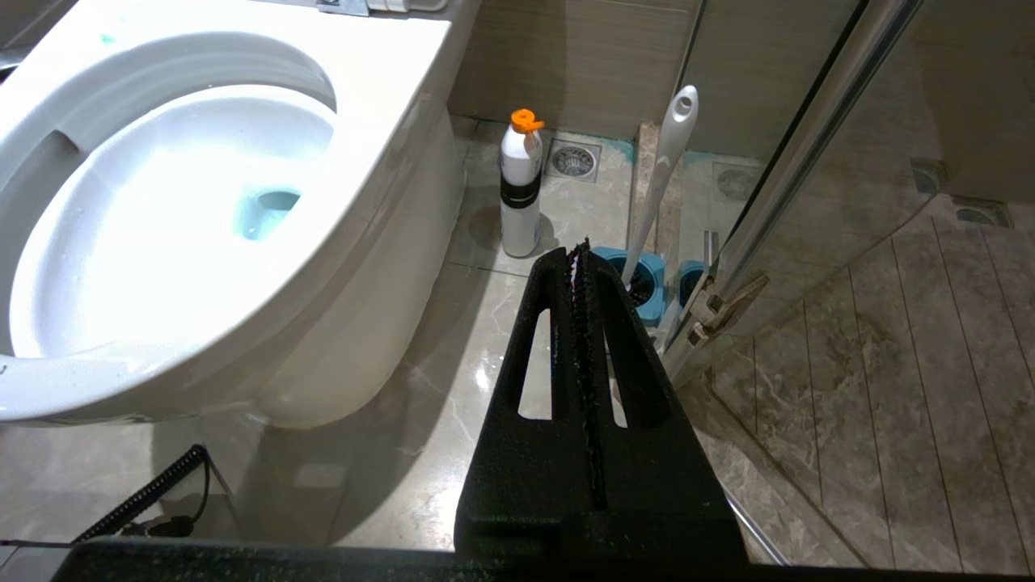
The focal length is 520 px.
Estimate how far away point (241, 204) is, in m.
0.63
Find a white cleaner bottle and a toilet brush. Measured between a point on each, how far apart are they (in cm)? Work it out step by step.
White cleaner bottle: pixel (520, 186), depth: about 71.1 cm
Toilet brush: pixel (667, 162), depth: about 47.6 cm
Offset in the image plane: about 13.2 cm
Depth offset = 71.1 - 47.6 = 23.5 cm
Total distance = sqrt(offset in the image plane^2 + depth offset^2) = sqrt(13.2^2 + 23.5^2) = 27.0 cm
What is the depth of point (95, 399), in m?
0.33
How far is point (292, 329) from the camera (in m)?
0.43
